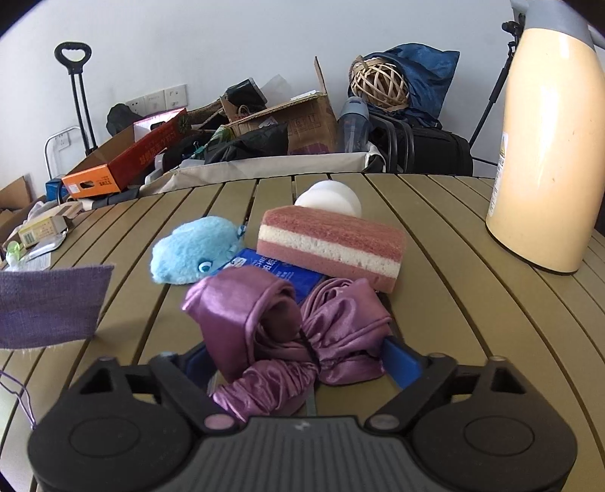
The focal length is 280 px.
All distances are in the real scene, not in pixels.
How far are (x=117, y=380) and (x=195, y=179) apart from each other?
48.9 centimetres

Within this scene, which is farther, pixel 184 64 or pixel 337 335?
pixel 184 64

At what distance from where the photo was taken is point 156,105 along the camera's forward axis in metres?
0.80

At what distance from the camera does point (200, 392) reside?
0.07m

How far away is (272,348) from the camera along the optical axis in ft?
0.36

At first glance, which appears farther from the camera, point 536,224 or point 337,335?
point 536,224

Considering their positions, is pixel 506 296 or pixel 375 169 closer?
pixel 506 296

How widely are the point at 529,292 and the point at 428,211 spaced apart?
16.9 centimetres

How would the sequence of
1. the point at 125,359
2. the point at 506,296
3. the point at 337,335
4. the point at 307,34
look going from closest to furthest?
the point at 337,335, the point at 125,359, the point at 506,296, the point at 307,34

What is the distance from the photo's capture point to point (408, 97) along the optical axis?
2.328 feet

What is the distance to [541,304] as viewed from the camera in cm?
17.8

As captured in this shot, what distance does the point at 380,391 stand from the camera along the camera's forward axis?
0.469ft

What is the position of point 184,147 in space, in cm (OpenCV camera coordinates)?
(-26.6, -27.9, 54.3)

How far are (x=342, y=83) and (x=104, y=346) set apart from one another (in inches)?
39.21

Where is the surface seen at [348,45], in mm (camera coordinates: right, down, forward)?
(154, -781, 726)

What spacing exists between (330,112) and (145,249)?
1.672ft

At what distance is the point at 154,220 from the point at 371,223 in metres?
0.31

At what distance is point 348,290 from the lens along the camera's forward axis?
14.7 centimetres

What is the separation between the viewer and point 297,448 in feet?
0.16

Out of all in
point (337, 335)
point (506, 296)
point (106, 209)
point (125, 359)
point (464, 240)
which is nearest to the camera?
point (337, 335)

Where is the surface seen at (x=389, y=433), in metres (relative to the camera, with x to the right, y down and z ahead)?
(0.019, 0.035, 0.053)

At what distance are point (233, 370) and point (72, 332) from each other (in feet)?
0.50

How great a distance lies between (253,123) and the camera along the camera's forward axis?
568mm
